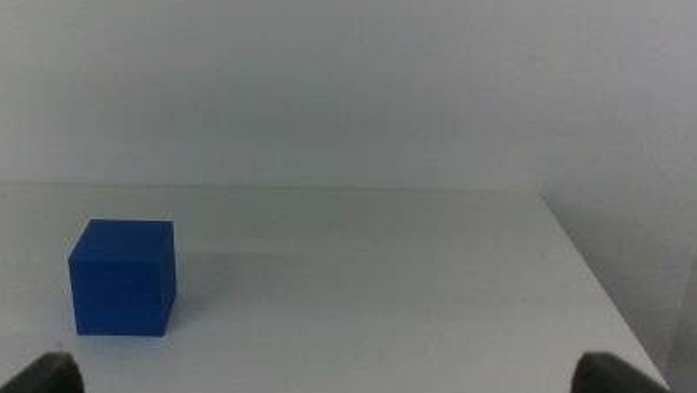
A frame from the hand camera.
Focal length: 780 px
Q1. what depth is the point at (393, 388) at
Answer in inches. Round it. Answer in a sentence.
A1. The camera is separated from the point at (393, 388) by 17 inches.

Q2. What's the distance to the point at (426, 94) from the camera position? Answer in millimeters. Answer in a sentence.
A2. The estimated depth of the point at (426, 94) from the camera is 633 millimeters.

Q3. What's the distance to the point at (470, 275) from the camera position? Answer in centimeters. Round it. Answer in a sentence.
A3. The distance from the camera to the point at (470, 275) is 54 centimeters.

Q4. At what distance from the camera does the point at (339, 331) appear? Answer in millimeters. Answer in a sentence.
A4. The camera sees the point at (339, 331) at a depth of 468 millimeters.

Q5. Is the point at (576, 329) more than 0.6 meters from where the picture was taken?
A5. no

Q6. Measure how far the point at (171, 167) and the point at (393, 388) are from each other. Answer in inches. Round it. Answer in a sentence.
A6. The point at (393, 388) lies at a distance from the point at (171, 167) of about 12 inches.

